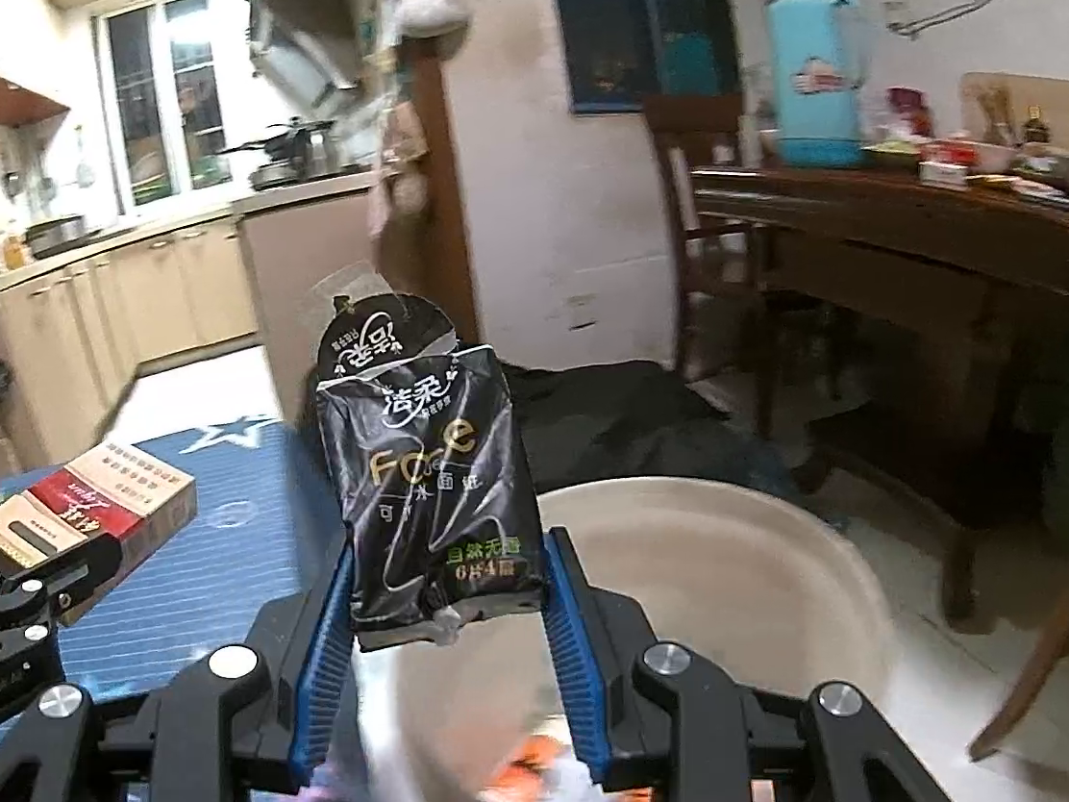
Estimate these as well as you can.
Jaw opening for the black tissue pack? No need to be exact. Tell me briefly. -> The black tissue pack measures 4 centimetres across.
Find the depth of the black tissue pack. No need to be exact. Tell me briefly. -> Measured from the camera, the black tissue pack is 12 centimetres away.
